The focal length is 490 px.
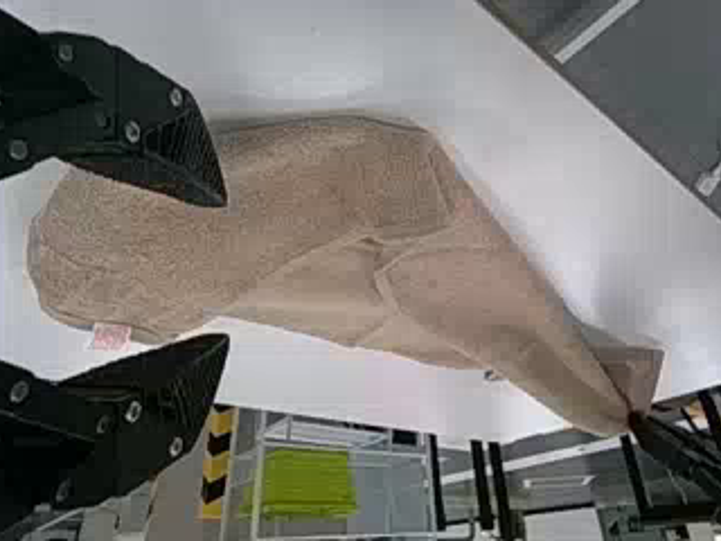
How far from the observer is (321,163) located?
283mm

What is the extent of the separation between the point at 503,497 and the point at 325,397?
1.694m

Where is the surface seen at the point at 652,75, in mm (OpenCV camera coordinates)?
(715, -479, 1136)

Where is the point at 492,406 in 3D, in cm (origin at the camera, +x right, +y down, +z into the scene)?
(20.6, 21.2, 74.8)

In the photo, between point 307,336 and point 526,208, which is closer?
point 526,208

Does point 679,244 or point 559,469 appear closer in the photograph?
point 679,244

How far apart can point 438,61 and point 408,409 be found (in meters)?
0.590

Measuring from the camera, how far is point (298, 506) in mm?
1577

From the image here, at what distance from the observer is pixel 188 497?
7.374ft

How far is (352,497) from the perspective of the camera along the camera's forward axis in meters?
1.687

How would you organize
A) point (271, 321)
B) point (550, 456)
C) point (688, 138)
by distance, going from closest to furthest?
1. point (271, 321)
2. point (688, 138)
3. point (550, 456)

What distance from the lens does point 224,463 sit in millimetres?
2155

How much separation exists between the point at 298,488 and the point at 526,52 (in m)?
1.615

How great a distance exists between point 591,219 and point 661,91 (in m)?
1.106

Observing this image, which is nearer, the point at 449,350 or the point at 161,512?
the point at 449,350

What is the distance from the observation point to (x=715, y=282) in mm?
428

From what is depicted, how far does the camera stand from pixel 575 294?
439 millimetres

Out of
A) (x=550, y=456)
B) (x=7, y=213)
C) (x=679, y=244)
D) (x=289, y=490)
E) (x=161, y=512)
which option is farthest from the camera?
(x=550, y=456)

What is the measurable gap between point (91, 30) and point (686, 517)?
1.924m

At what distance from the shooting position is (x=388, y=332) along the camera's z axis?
0.479 meters

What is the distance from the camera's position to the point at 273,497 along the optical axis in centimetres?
153.8

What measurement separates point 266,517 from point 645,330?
152.2 cm

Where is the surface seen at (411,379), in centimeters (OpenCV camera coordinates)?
(6.6, 14.0, 62.3)
